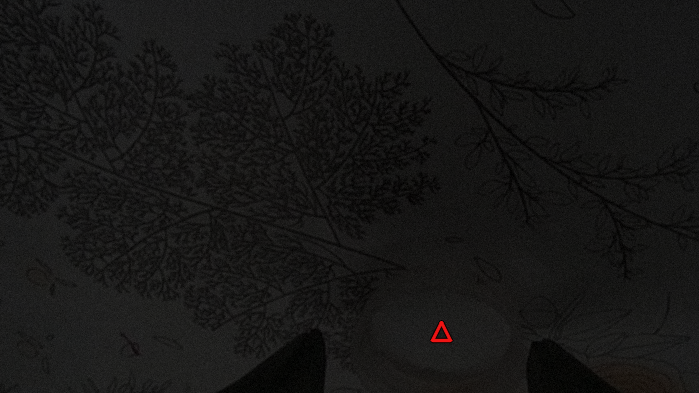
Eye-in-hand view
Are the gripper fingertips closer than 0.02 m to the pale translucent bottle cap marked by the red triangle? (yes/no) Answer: Yes.
